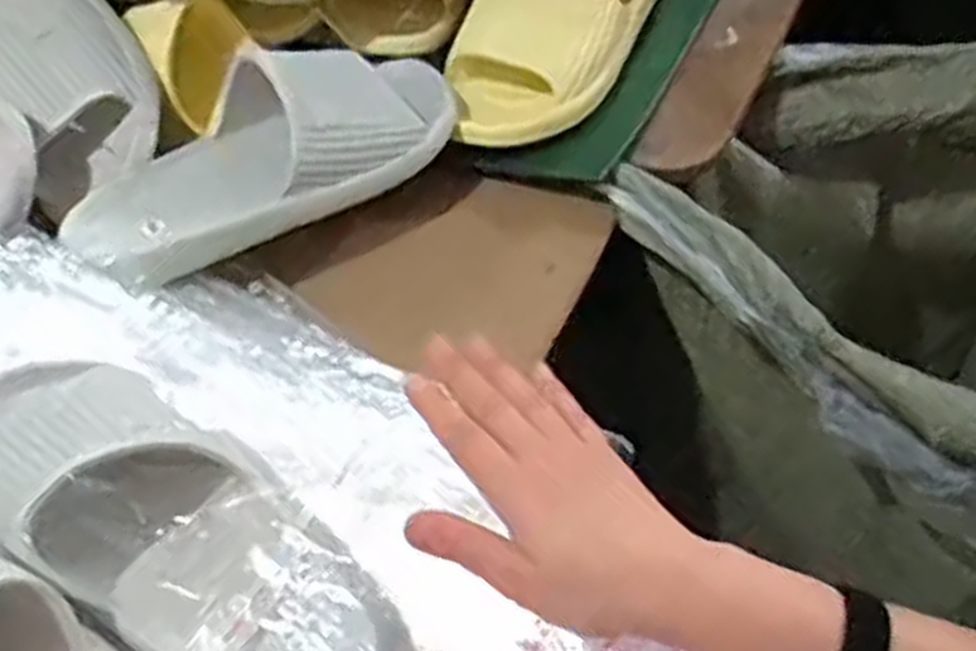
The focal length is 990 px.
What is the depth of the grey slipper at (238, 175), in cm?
62.6
